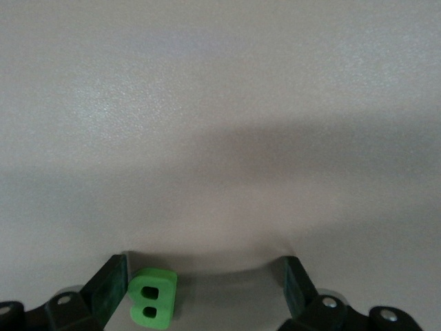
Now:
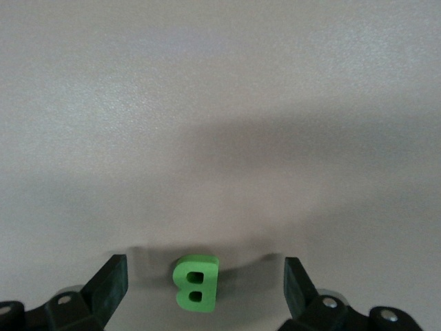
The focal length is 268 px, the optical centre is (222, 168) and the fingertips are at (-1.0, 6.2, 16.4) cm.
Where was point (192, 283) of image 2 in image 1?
[147, 298]
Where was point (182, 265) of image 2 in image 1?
[137, 279]
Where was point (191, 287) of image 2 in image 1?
[146, 302]
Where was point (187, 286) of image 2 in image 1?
[141, 301]
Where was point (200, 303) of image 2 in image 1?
[154, 319]
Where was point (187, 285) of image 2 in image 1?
[141, 300]
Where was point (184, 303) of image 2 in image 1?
[138, 318]
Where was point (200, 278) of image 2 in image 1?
[155, 294]
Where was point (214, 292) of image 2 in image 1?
[170, 308]
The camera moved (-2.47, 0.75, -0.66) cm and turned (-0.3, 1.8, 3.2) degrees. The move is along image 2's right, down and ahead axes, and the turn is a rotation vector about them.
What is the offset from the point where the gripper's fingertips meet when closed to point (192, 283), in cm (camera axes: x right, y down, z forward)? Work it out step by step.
Same point in image 1: (147, 298)
Lens distortion: small
Corrected for the turn = (147, 298) rotated by (0.3, -1.8, -3.2) degrees = (145, 302)
Disparity in x = 145 − 192 = -47 px
Pixels from centre = 145 − 222 = -77 px
Depth = (focal length × move right − pixels from centre × move ahead) / disparity = (268 × (-2.47) − (-77) × (-0.66)) / (-47) = (-661.96 − 50.82) / (-47) = -712.78 / (-47) = 15.2 cm
Right of the camera = (x − centre x) × depth / focal length = (192 − 222) × 15.2 / 268 = -1.7 cm
Down from the camera = (y − centre y) × depth / focal length = (283 − 168) × 15.2 / 268 = 6.5 cm
From the fingertips = (right, down, depth) − fingertips = (-1.7, 6.5, 15.2) − (-1.0, 6.2, 16.4) = (-0.7, 0.3, -1.2) cm
If I closed now, would that point be between the fingertips? yes
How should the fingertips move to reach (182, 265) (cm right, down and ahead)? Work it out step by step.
Same point in image 1: (137, 279)
Lens distortion: small
Corrected for the turn = (137, 279) rotated by (0.3, -1.8, -3.2) degrees = (134, 283)
Disparity in x = 134 − 182 = -48 px
Pixels from centre = 134 − 222 = -88 px
Depth = (focal length × move right − pixels from centre × move ahead) / disparity = (268 × (-2.47) − (-88) × (-0.66)) / (-48) = (-661.96 − 58.08) / (-48) = -720.04 / (-48) = 15.0 cm
Right of the camera = (x − centre x) × depth / focal length = (182 − 222) × 15.0 / 268 = -2.2 cm
Down from the camera = (y − centre y) × depth / focal length = (265 − 168) × 15.0 / 268 = 5.4 cm
From the fingertips = (right, down, depth) − fingertips = (-2.2, 5.4, 15.0) − (-1.0, 6.2, 16.4) = (-1.2, -0.8, -1.4) cm
If I closed now, would that point be between the fingertips? yes
